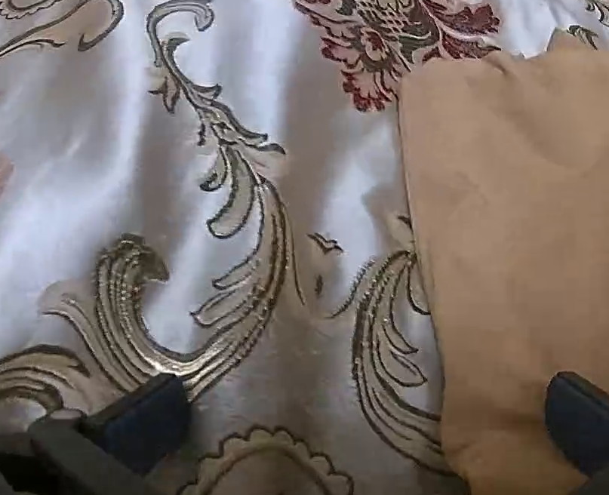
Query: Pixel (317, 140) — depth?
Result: approximately 225 mm
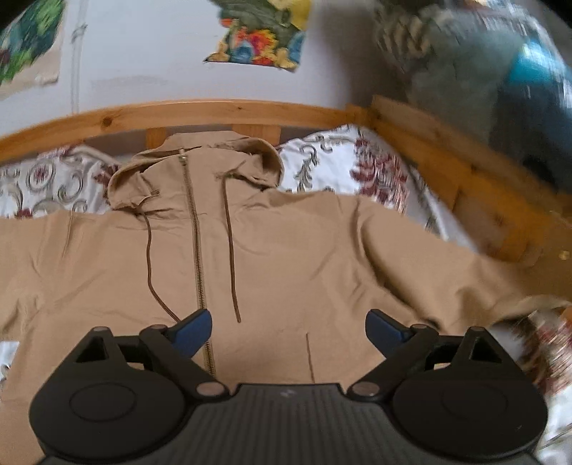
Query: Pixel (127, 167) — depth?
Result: approximately 364 mm
